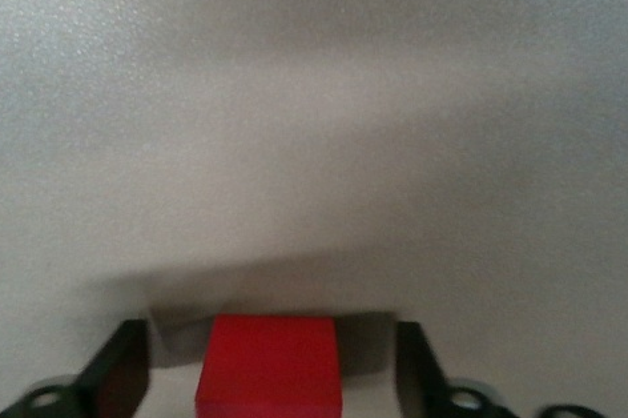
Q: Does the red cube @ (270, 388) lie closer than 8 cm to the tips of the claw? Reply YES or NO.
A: YES
